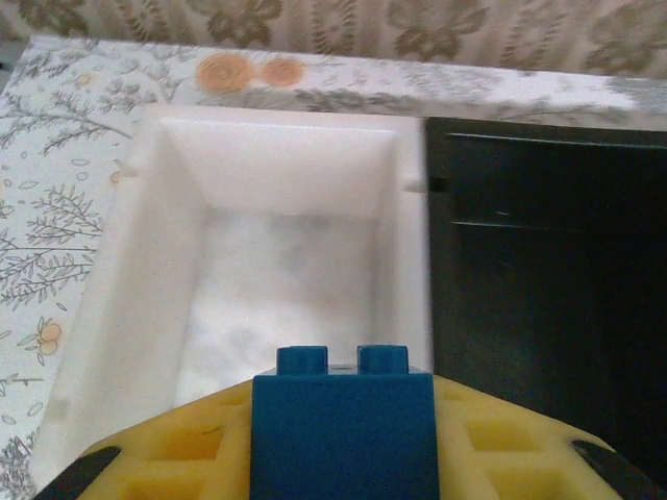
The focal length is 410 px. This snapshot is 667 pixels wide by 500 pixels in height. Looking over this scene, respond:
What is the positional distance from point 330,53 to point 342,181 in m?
0.157

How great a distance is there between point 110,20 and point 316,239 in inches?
9.40

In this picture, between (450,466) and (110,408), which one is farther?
(110,408)

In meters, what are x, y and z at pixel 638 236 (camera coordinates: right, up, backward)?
(0.151, 0.007, -0.201)

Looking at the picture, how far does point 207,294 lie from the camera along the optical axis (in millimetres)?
220

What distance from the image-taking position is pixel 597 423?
196 millimetres

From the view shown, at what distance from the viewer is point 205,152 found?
0.621 feet

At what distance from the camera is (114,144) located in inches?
10.27

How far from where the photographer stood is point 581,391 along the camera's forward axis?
202 millimetres

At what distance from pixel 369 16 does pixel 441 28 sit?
0.052 metres

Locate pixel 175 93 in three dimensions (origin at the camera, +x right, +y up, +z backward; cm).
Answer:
(-11.1, 10.9, -27.8)

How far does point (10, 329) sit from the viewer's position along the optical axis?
213 mm

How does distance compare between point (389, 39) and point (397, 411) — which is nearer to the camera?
point (397, 411)

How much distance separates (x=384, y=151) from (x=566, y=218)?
12.2cm

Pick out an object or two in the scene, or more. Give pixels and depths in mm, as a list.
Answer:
- white bin (281,280): 224 mm

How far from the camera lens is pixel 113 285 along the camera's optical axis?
142mm

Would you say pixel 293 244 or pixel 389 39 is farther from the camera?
pixel 389 39

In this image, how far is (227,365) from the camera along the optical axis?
206 millimetres
